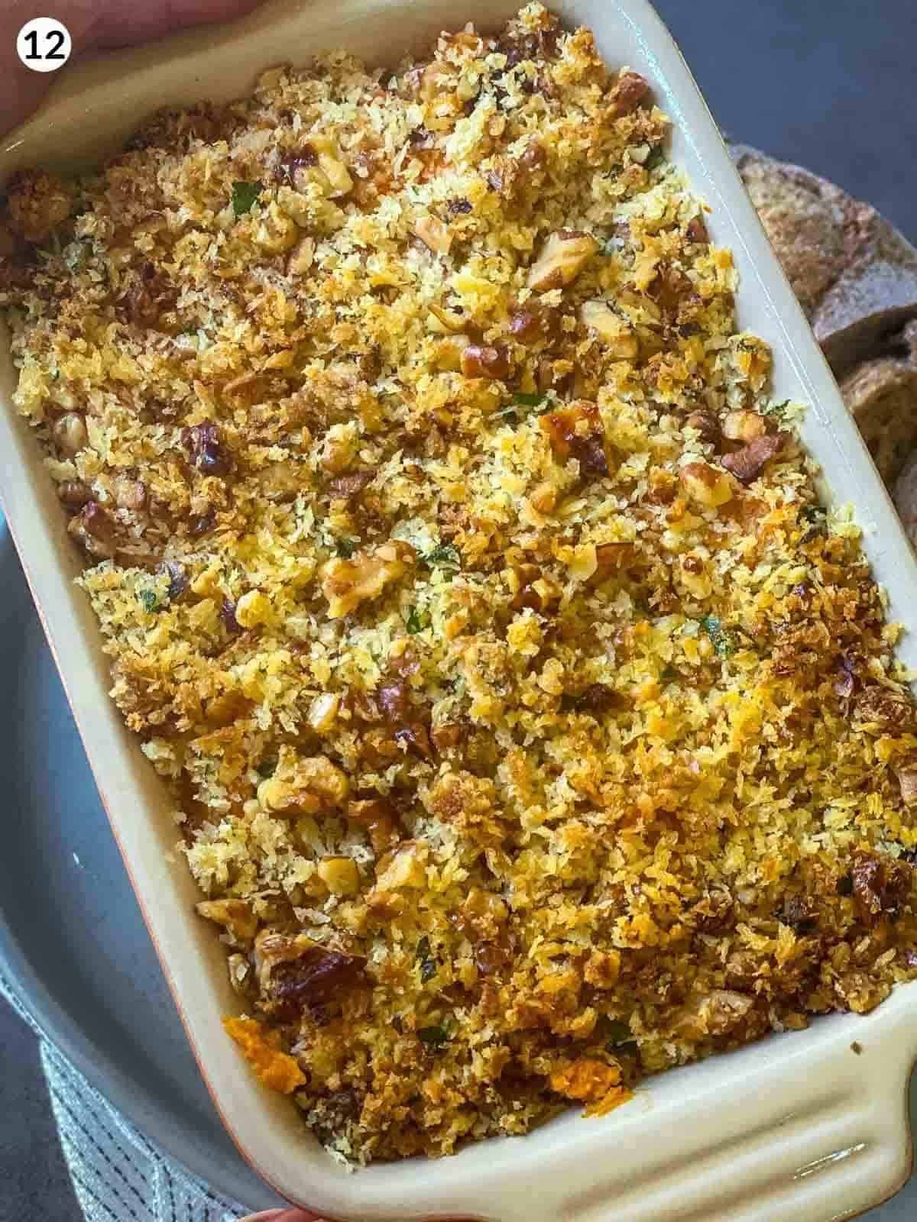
The distance between the lens and the chopped walnut at x=302, y=973 is forty-three centimetres.
Measured point to point, the chopped walnut at x=302, y=973 and the walnut piece at x=303, y=785 are four centimetres apart.
The walnut piece at x=303, y=785 lies at roughly forty-four centimetres from the camera.
The depth at point x=244, y=910 is forty-four centimetres.
The estimated depth of point x=690, y=307 from the camera is forty-eight centimetres.
Point x=459, y=245 appears at a camera distance of forty-eight centimetres.
